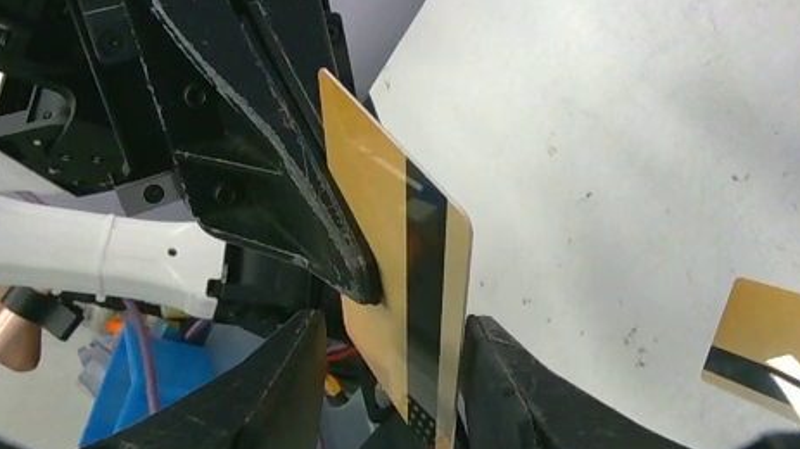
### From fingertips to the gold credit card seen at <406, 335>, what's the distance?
0.4 centimetres

